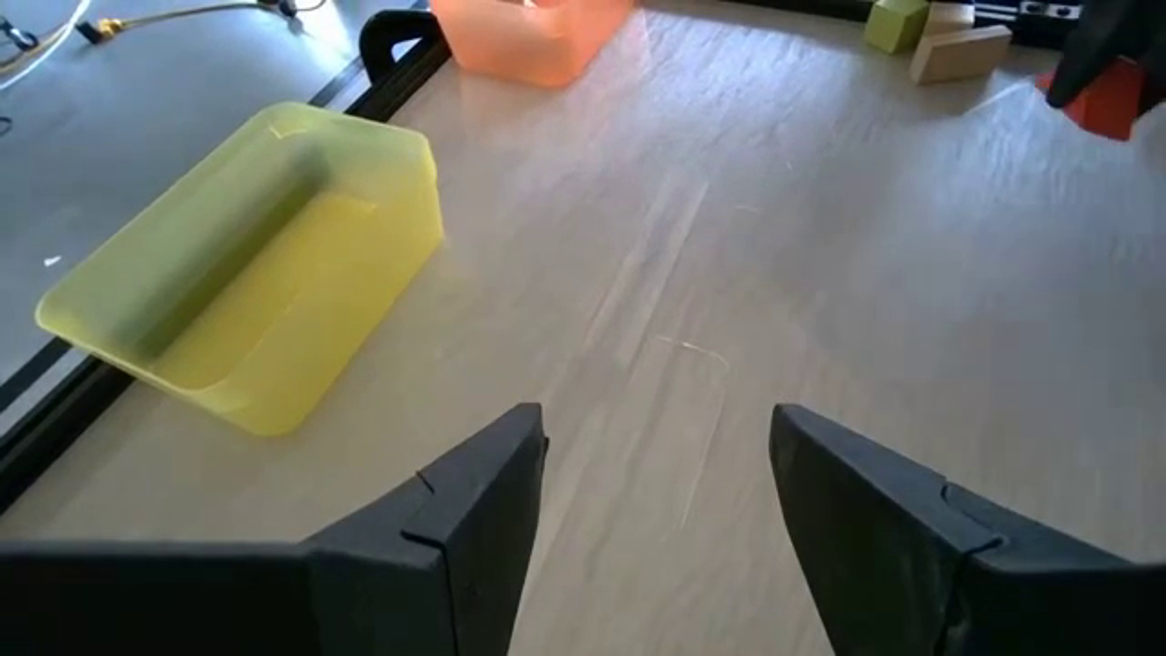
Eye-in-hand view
The yellow bin at pixel <228, 299> should sit in the middle of the final image. Trimming is not allowed, only adding canvas: which side, left or right? Answer: left
If every pixel's y were replaced by height minus y, which side would the yellow bin at pixel <228, 299> land on, right or left? Answer: left
